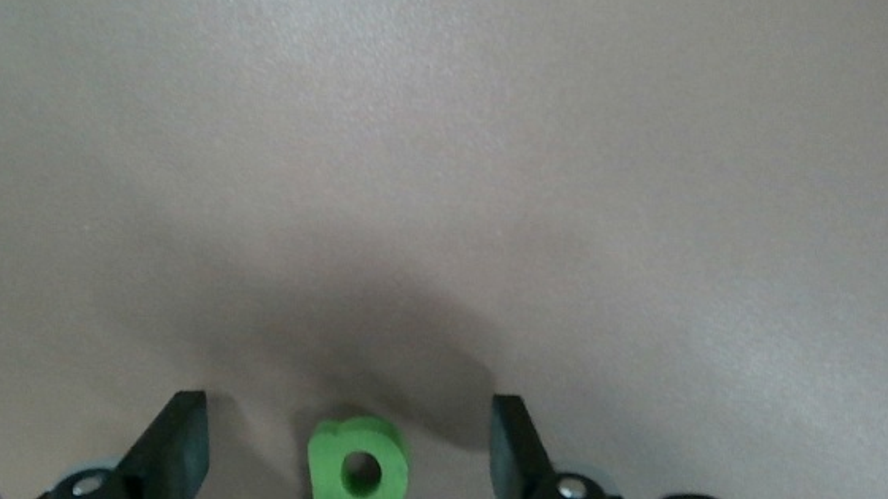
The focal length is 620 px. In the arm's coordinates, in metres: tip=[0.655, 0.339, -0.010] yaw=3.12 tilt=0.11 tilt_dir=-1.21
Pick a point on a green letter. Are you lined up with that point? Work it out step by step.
Green letter: at (355, 483)
Where the gripper would land: (353, 420)
Gap right in the picture ≈ 0.001 m
Gap up in the picture ≈ -0.013 m
Picture right, in the arm's axes = (cos(yaw), sin(yaw)) = (cos(3.12), sin(3.12)) = (-1.000, 0.022)
Picture up, in the arm's axes = (-sin(yaw), cos(yaw)) = (-0.022, -1.000)
Move = gap right × picture right + gap up × picture up = 0.001 × (-1.000, 0.022) + (-0.013) × (-0.022, -1.000) = (-0.001, 0.013) m
Target = tip + move = (0.655, 0.339) + (-0.001, 0.013) = (0.654, 0.352) m
Length of the move = √((-0.001)² + 0.013²) = 0.013 m
Lined up (within 0.02 m)? 0.013 < 0.02, so yes
